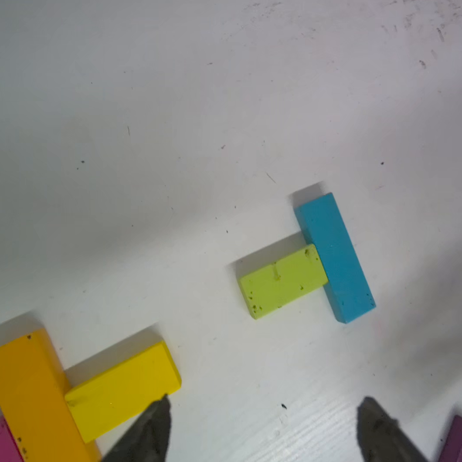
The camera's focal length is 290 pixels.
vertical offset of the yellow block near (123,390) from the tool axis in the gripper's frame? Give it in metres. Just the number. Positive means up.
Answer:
-0.065
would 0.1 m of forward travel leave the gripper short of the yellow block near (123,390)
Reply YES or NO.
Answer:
NO
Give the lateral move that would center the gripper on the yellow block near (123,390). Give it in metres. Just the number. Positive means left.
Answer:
0.087
